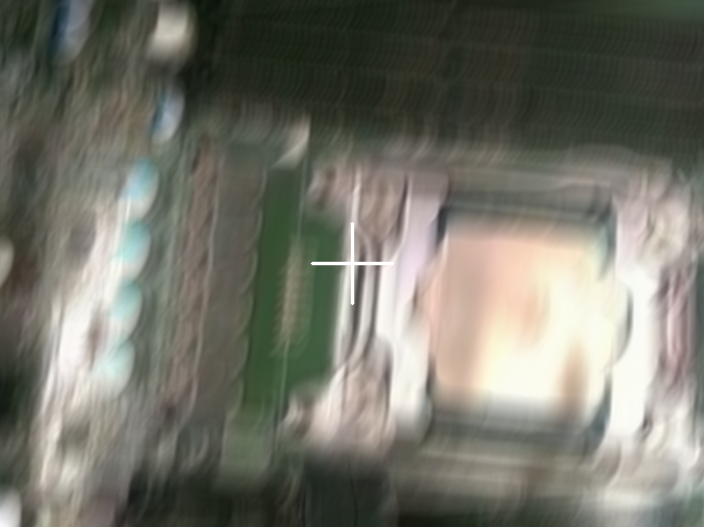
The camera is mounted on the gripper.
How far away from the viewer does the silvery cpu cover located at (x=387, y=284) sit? The range from the camera to the silvery cpu cover located at (x=387, y=284) is 18.9 centimetres.
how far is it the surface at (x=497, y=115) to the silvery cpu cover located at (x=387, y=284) The surface at (x=497, y=115) and the silvery cpu cover located at (x=387, y=284) are 5.1 centimetres apart.
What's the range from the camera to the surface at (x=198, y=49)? The distance between the lens and the surface at (x=198, y=49) is 18.6 centimetres.
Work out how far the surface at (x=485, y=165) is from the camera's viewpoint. The surface at (x=485, y=165) appears at a camera distance of 19.8 centimetres.
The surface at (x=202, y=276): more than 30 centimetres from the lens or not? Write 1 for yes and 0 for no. 0
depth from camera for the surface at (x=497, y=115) The camera is separated from the surface at (x=497, y=115) by 20.0 centimetres.
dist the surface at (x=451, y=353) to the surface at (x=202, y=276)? As the crow flies, the surface at (x=451, y=353) to the surface at (x=202, y=276) is 6.1 centimetres.
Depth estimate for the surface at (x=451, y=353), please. Looking through the camera, the surface at (x=451, y=353) is about 18.7 centimetres away.
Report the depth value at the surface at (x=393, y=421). Relative to the camera, the surface at (x=393, y=421) sits at a depth of 18.6 centimetres.
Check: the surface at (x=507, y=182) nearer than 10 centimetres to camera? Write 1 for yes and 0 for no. 0
